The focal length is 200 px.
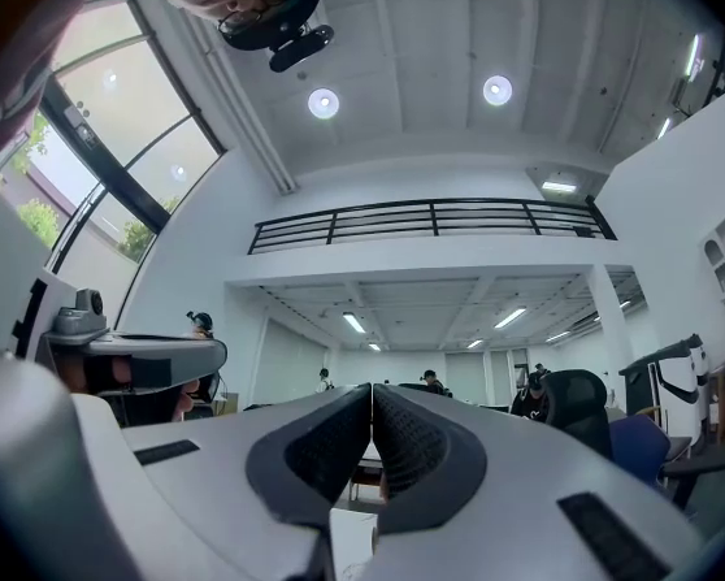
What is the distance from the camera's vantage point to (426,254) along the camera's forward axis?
212.6cm

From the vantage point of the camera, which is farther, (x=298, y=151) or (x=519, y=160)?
(x=298, y=151)

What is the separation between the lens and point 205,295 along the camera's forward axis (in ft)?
7.852

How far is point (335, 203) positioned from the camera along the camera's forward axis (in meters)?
3.314

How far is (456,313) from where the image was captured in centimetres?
370.8

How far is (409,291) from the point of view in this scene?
10.081ft

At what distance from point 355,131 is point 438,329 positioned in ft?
16.603

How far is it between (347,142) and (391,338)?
17.365 feet

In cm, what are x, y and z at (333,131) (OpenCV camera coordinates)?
(-67.8, -344.2, 356.7)

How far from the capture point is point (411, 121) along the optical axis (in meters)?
3.404

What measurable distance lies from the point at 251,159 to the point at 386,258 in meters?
3.321

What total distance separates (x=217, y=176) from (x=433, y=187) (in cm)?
352.1

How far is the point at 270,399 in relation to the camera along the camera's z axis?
3559 millimetres

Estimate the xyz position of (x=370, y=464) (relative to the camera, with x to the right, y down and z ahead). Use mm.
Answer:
(52, 1514, 1367)

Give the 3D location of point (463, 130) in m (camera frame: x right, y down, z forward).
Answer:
(2.152, -3.524, 3.253)

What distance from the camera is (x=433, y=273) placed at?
2.171m

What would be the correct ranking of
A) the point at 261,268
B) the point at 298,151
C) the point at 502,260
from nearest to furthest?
the point at 502,260 < the point at 261,268 < the point at 298,151

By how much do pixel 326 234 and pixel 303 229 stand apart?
19.25 inches

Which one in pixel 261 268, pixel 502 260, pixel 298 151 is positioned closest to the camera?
pixel 502 260

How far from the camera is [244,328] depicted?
3.098m

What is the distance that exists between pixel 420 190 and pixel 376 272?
1.863 metres

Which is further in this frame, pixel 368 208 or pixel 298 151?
pixel 298 151

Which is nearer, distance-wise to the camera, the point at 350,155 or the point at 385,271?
the point at 385,271
